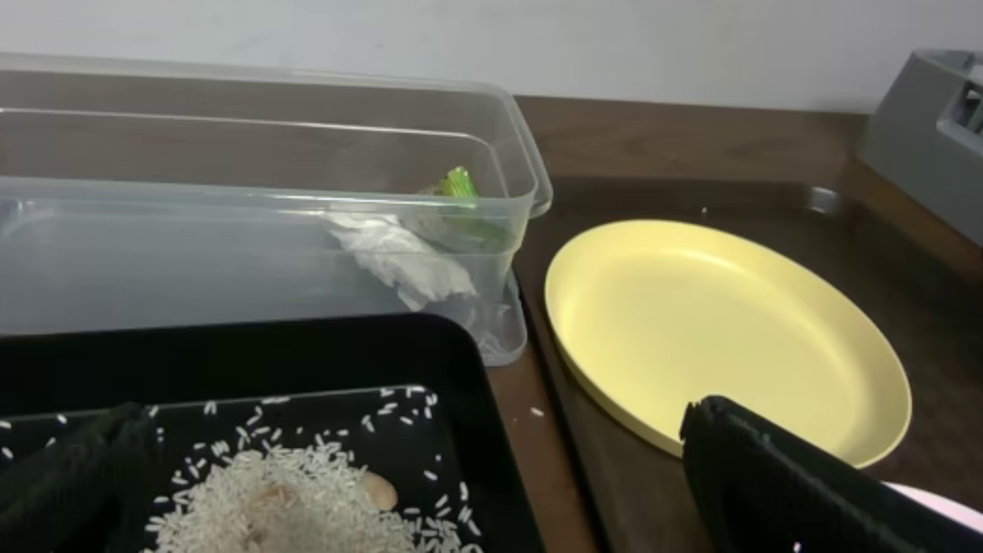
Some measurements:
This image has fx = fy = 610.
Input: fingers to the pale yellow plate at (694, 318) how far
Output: approximately 30.3 cm
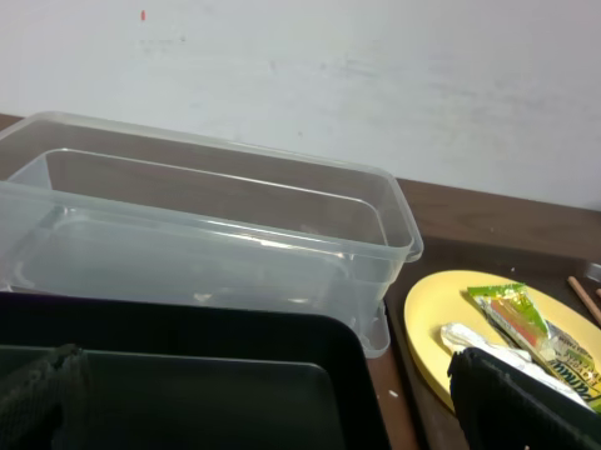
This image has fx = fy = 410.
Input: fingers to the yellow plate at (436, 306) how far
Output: approximately 30.2 cm
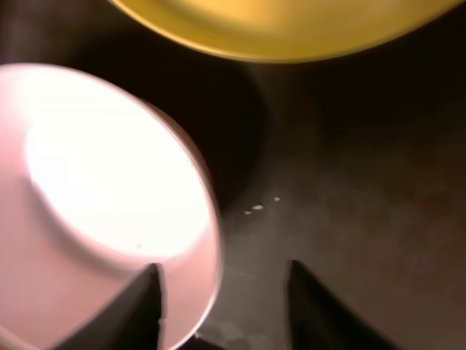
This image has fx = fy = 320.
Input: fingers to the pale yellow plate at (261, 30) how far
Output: approximately 9.5 cm
